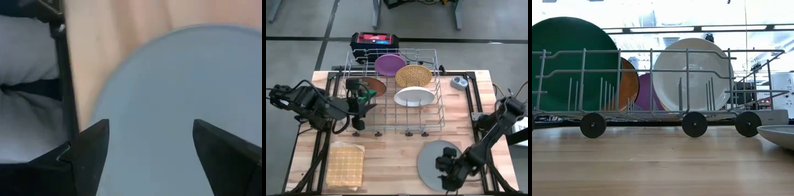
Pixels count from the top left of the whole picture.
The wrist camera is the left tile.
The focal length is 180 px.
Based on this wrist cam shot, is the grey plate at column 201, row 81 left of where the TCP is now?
No.

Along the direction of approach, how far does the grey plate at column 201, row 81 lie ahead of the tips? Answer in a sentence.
Depth-wise, along the approach, the grey plate at column 201, row 81 lies in front of the fingers by 9.3 cm.

